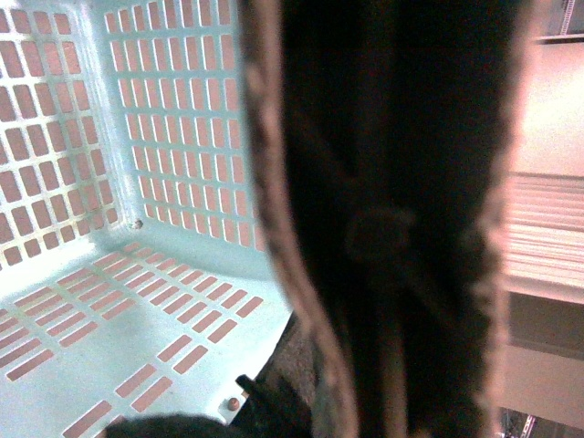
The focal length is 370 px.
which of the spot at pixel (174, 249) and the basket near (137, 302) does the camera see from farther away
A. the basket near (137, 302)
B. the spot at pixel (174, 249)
B
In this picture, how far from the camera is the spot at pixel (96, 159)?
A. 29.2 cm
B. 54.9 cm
A
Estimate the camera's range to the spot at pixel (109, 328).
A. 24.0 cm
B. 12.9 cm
A
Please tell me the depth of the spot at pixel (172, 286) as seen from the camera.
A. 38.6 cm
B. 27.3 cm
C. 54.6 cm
B
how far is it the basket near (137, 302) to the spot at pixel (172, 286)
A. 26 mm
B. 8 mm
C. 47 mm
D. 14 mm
A
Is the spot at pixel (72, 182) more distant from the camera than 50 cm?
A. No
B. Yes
A
